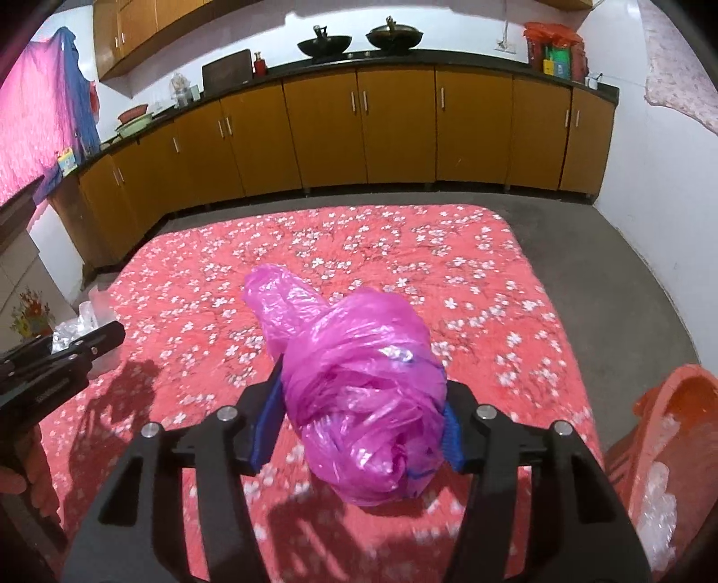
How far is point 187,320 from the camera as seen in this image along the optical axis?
0.712ft

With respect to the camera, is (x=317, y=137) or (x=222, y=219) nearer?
(x=317, y=137)

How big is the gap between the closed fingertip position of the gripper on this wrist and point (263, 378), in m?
0.078

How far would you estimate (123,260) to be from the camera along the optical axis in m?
1.310

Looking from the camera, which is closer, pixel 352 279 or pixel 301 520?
pixel 301 520

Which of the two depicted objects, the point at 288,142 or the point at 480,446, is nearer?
the point at 480,446

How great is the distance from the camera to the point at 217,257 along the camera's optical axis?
0.945ft

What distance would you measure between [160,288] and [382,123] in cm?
130.3

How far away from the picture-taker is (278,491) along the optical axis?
0.378ft

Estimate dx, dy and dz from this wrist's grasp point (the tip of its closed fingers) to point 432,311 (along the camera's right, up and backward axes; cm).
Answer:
(5.4, 2.2, -6.7)

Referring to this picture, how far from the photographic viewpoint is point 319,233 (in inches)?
11.51

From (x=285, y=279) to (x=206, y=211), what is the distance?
1.922 meters

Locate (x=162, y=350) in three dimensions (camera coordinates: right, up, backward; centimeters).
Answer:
(-17.1, -5.1, -19.4)

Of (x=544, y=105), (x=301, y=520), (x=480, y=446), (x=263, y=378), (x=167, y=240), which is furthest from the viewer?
(x=544, y=105)

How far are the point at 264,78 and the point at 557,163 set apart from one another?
5.459 feet

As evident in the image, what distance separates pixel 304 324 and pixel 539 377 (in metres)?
0.149

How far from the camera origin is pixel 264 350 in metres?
0.187

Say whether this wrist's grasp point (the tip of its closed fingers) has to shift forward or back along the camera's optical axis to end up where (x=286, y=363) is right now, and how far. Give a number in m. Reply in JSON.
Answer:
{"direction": "back", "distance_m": 0.034}

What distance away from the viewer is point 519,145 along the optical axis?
44.85 inches

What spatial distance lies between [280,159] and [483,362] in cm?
152.9

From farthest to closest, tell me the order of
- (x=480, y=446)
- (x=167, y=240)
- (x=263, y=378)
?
(x=167, y=240)
(x=263, y=378)
(x=480, y=446)

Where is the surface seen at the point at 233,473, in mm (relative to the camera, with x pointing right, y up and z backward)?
(-30, -43, -51)

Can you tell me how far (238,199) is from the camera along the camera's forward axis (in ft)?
5.263

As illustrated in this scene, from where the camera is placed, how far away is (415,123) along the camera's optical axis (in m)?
1.166

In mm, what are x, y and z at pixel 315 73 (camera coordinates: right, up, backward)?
(-202, 1067, -1016)

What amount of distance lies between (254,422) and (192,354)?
157 millimetres

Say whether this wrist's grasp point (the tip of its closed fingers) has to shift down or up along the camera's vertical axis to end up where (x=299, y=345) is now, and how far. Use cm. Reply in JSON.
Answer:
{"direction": "up", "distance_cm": 1.8}
